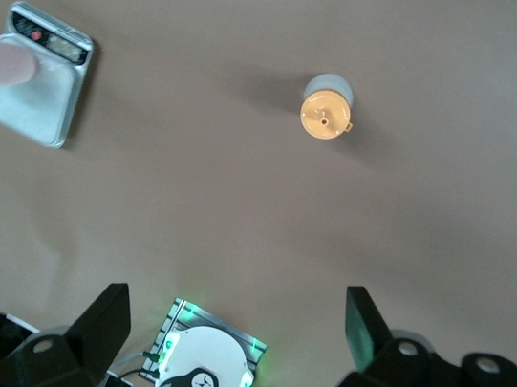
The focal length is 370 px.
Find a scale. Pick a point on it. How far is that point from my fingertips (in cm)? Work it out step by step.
Where the fingertips would meet: at (240, 293), depth ≈ 16.4 cm
Scale: at (36, 109), depth ≈ 60.0 cm
Ahead = object depth − fingertip depth = 60.0 − 16.4 = 43.6 cm
Right of the fingertips ≈ -36.3 cm
Down from the fingertips ≈ -14.1 cm
Distance = √(ahead² + right² + down²) = √(43.6² + (-36.3)² + (-14.1)²) = 58.5 cm
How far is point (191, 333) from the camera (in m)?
0.69
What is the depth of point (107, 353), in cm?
12.9
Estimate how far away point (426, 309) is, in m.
0.61
